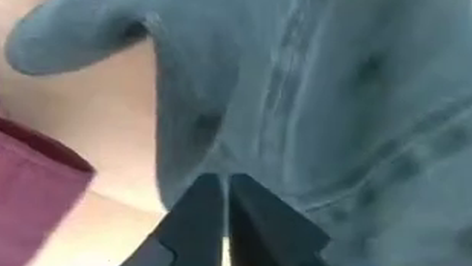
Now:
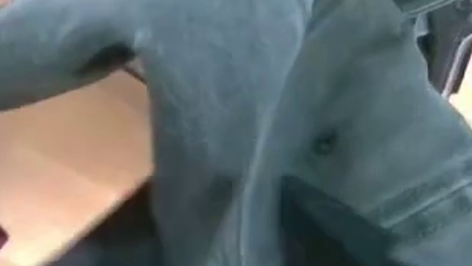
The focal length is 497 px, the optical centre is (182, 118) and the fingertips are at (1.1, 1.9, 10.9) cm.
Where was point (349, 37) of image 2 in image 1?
out of view
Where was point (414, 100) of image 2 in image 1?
[454, 21]
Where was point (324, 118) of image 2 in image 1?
[370, 46]
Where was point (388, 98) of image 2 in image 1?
[429, 22]
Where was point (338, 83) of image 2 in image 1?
[382, 11]
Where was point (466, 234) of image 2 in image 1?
out of view
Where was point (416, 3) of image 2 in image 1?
out of view
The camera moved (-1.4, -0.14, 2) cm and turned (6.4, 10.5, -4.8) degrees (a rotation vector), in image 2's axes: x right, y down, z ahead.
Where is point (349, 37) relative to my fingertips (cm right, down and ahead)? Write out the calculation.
Match in image 1: out of view, so can't triangulate
Depth ≈ 16.4 cm
Right of the camera = (x − centre x) × depth / focal length = (349 − 182) × 16.4 / 497 = 5.5 cm
Down from the camera = (y − centre y) × depth / focal length = (37 − 118) × 16.4 / 497 = -2.7 cm
Offset = (right, down, depth) − fingertips = (5.5, -2.7, 16.4) − (1.1, 1.9, 10.9) = (4.4, -4.6, 5.5) cm
Between the fingers? no
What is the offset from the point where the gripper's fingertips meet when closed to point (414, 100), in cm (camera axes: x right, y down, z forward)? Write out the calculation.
Match in image 1: (454, 21)
Lens distortion: small
Without the rotation = (454, 21) rotated by (-6.4, -10.5, 4.8) degrees = (347, 100)
Shift in x = 347 − 414 = -67 px
Pixels from centre = 347 − 182 = 165 px
Depth = (focal length × move right − pixels from centre × move ahead) / shift = (497 × (-1.4) − 165 × 2) / (-67) = (-695.8 − 330) / (-67) = -1025.8 / (-67) = 15.3 cm
Right of the camera = (x − centre x) × depth / focal length = (414 − 182) × 15.3 / 497 = 7.1 cm
Down from the camera = (y − centre y) × depth / focal length = (100 − 118) × 15.3 / 497 = -0.6 cm
Offset = (right, down, depth) − fingertips = (7.1, -0.6, 15.3) − (1.1, 1.9, 10.9) = (6.0, -2.5, 4.4) cm
Between the fingers? no
